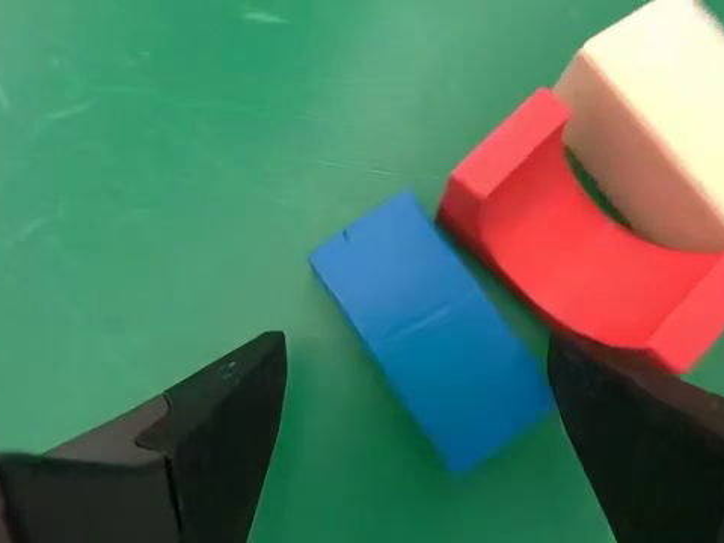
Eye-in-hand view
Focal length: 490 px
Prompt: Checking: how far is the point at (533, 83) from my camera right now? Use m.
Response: 0.139 metres.

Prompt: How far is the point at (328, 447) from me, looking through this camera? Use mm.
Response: 118 millimetres.

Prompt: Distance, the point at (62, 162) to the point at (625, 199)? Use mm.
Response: 149 millimetres.

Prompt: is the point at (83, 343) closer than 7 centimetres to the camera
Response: Nope.

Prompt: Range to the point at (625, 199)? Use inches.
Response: 4.8 inches.

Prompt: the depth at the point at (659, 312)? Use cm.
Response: 9.5 centimetres.

